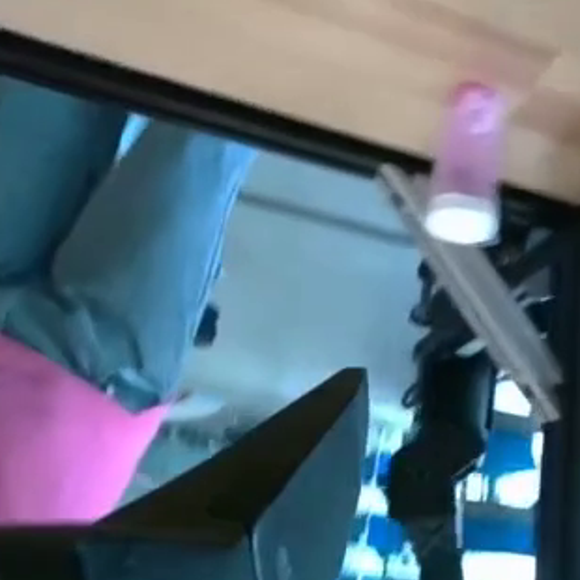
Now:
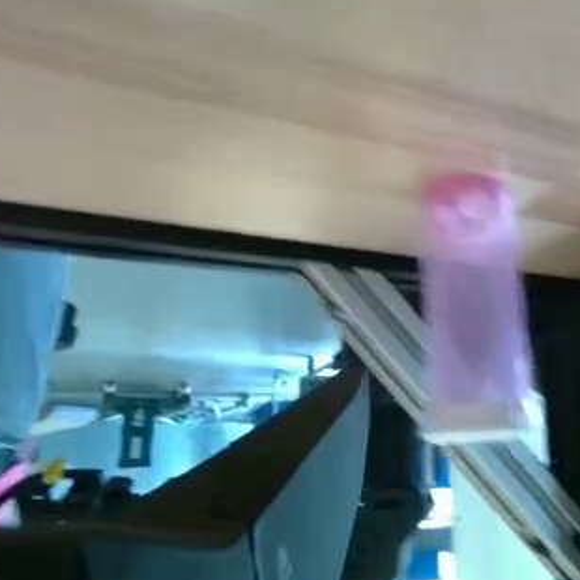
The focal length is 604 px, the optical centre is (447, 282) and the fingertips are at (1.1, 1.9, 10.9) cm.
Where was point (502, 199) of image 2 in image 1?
[493, 105]
